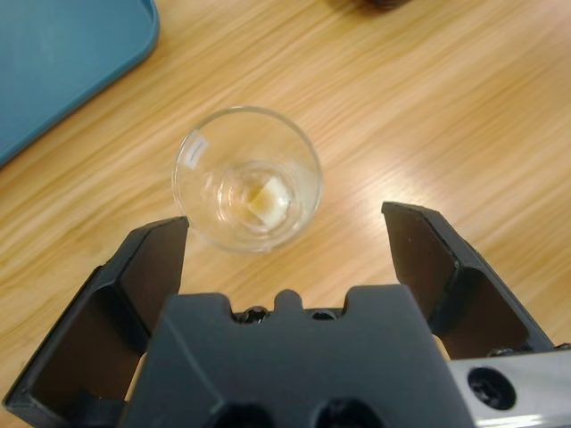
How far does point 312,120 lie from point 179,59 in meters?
0.11

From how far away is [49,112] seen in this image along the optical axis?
20.0 centimetres

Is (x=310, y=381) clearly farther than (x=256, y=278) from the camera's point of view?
No

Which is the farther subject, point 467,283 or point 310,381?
point 467,283

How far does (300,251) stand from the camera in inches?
8.28

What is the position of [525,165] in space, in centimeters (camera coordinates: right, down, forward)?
(19.4, -5.4, 21.6)

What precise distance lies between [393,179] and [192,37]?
19.4 centimetres

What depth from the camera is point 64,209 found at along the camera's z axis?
20.4cm

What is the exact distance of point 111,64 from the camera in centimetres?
20.0

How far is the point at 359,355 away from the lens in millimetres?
47

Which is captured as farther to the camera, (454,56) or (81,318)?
(454,56)

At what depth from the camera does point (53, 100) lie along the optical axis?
0.655 ft

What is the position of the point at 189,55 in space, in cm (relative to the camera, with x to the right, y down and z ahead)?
(-7.9, -13.7, 20.5)

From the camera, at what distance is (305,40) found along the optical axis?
208 mm

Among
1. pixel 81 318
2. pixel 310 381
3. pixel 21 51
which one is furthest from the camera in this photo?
pixel 21 51

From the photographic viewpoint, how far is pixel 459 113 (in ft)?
0.70

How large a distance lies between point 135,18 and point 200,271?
20.2 cm

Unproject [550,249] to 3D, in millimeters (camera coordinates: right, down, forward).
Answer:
(217, 15, 217)

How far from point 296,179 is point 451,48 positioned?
0.17 m

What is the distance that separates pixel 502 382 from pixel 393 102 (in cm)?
21.4

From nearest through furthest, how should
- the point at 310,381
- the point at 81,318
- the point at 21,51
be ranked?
the point at 310,381
the point at 81,318
the point at 21,51

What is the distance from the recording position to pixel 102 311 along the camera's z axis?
0.242 feet

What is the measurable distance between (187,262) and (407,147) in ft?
0.65
